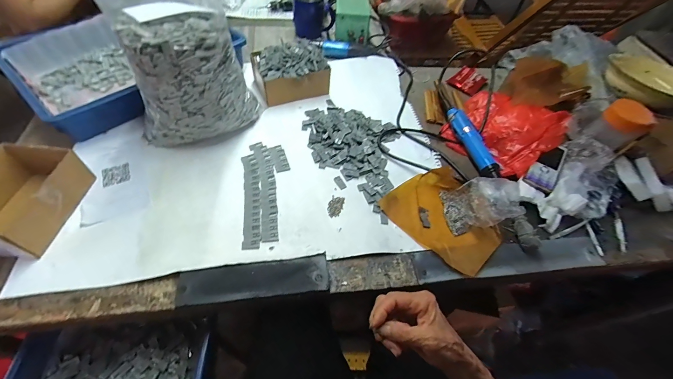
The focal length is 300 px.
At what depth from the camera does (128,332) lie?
538mm

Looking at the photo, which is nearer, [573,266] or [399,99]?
[573,266]

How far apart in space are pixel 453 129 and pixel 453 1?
28.60 inches

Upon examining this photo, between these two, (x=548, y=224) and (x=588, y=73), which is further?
(x=588, y=73)

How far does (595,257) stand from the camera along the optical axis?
1.712 ft

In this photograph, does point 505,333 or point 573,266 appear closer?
point 573,266

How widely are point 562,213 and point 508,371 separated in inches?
30.00

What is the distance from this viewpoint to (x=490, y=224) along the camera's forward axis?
1.679 ft

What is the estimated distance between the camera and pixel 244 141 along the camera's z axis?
631 mm

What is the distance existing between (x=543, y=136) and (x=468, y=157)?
150mm

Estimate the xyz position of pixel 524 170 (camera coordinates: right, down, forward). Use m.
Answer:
(0.376, -0.038, 0.597)

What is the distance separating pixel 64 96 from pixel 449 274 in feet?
2.821

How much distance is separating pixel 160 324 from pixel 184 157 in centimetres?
31.4

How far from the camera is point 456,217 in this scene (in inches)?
21.16

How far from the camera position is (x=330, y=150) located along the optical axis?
24.12 inches

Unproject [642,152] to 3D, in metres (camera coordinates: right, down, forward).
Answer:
(0.610, -0.073, 0.597)

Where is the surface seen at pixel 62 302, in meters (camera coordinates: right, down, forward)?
(-0.380, 0.156, 0.414)

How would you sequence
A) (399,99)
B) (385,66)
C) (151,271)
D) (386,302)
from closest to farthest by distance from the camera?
(386,302) → (151,271) → (399,99) → (385,66)

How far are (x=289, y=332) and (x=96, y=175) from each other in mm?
450

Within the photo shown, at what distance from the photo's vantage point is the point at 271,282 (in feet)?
1.440

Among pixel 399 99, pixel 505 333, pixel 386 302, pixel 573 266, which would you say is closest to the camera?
pixel 386 302

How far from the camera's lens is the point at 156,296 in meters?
0.428

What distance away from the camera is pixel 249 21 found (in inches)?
38.89
